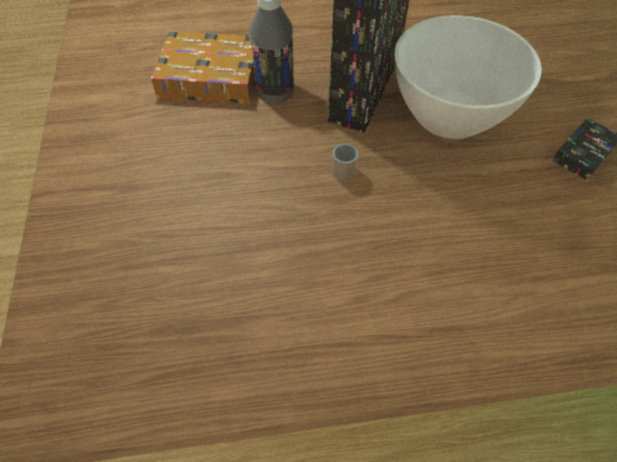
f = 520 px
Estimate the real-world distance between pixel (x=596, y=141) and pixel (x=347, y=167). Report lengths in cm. ~34cm
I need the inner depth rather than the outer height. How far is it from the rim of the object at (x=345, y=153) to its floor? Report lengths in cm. ~3cm
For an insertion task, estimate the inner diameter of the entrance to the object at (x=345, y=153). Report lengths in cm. ~3cm
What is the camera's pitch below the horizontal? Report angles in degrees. ~56 degrees
